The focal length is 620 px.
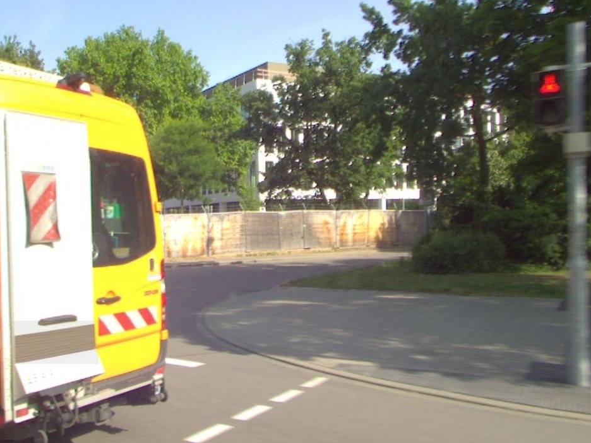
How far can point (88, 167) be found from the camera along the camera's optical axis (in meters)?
3.84

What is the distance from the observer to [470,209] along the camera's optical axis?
23.7 meters

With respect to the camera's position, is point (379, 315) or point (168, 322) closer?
point (168, 322)

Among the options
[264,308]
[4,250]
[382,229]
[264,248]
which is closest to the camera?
[4,250]

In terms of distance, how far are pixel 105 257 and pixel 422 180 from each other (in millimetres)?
18856

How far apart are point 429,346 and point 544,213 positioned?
12.5m

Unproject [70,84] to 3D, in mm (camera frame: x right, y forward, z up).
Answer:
(-1518, 4038, 889)

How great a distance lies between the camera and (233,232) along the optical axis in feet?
107

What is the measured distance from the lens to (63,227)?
3676mm

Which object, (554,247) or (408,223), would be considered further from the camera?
(408,223)

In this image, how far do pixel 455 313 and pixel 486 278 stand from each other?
21.0 feet

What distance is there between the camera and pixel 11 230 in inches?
132

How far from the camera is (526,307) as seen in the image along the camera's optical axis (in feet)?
40.5

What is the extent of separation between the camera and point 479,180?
2211cm

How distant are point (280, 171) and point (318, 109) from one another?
4335mm

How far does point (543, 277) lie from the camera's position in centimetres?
1739

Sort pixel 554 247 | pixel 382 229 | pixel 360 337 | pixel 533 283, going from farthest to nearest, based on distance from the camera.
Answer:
pixel 382 229
pixel 554 247
pixel 533 283
pixel 360 337

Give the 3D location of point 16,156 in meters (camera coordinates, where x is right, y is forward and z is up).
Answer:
(-1.61, 3.40, 0.36)

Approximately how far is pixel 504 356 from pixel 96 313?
5.60m

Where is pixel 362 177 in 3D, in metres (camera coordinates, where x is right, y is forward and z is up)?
(3.96, 38.71, 2.61)

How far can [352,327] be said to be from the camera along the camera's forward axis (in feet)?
32.8

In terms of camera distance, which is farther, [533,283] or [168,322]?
[533,283]

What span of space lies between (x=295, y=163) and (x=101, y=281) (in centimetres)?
3392
